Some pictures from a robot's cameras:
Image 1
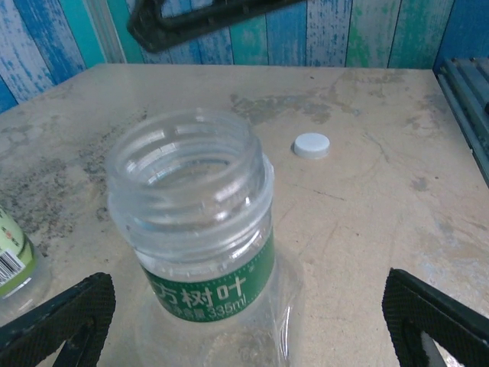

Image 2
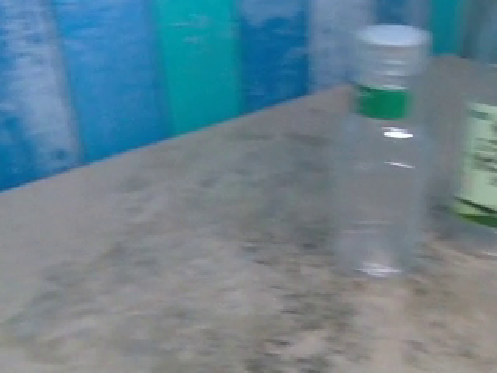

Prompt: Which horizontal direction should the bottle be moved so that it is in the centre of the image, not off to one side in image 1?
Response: Right

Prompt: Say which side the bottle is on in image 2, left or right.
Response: Right

